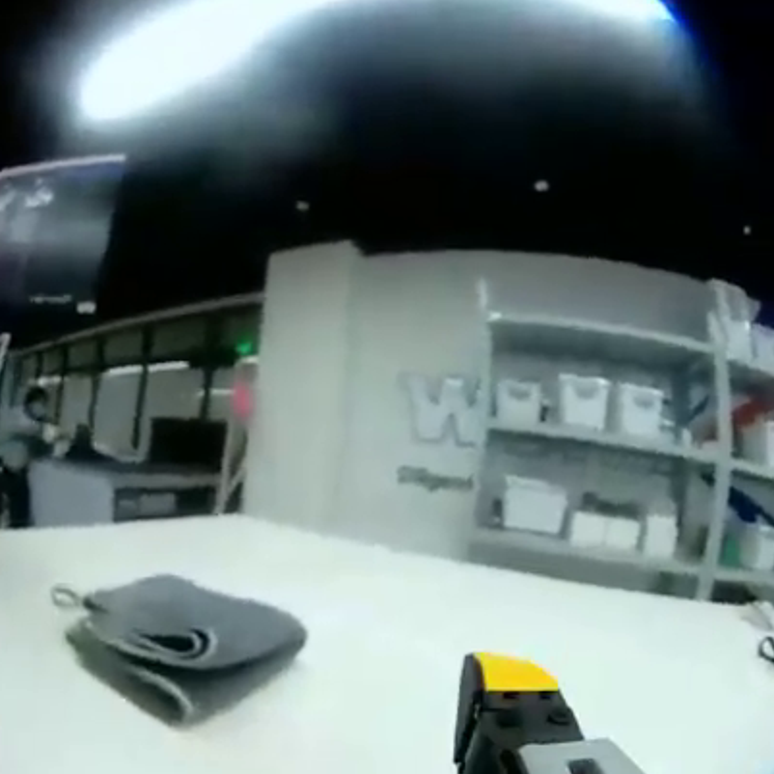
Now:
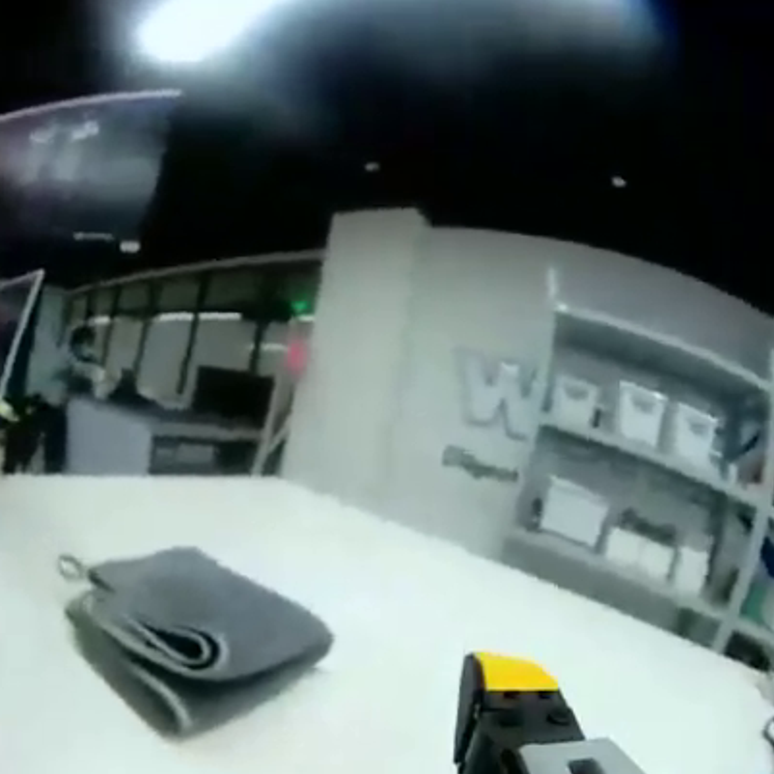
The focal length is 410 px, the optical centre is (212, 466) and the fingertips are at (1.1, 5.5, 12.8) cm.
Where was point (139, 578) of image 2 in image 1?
[128, 599]
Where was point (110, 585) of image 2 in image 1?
[104, 608]
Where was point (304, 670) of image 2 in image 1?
[285, 662]
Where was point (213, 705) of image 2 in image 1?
[208, 692]
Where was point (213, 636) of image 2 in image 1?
[202, 630]
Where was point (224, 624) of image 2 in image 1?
[210, 623]
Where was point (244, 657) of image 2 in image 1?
[231, 648]
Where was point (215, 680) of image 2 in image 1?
[208, 668]
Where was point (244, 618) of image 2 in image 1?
[226, 620]
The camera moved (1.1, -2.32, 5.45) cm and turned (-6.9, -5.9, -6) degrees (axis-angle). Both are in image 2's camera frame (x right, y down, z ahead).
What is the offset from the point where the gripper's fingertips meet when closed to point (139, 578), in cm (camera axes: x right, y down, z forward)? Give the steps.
Same point in image 1: (128, 599)
Lens distortion: too large to triangulate
Estimated depth: about 36.4 cm
Right of the camera: about -6.6 cm
Down from the camera: about 10.3 cm
From the fingertips = (right, down, depth) - fingertips = (-6.6, 10.3, 36.4) - (1.1, 5.5, 12.8) = (-7.7, 4.8, 23.6) cm
Between the fingers? no
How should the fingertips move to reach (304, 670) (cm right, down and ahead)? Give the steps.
Same point in image 1: (285, 662)
Lens distortion: large, but it has little effect on this depth
Corrected for the turn = (285, 662) rotated by (6.9, 5.9, 6) degrees = (307, 616)
Disparity in y = 616 - 670 = -54 px
Pixels from centre = 616 - 466 = 150 px
Depth = (focal length * move down - pixels from centre * move ahead) / disparity = (410 * (-2.32) - 150 * 5.45) / (-54) = (-951.2 - 817.5) / (-54) = -1768.7 / (-54) = 32.8 cm
Right of the camera: about 8.2 cm
Down from the camera: about 18.2 cm
From the fingertips = (right, down, depth) - fingertips = (8.2, 18.2, 32.8) - (1.1, 5.5, 12.8) = (7.1, 12.7, 20.0) cm
Between the fingers? no
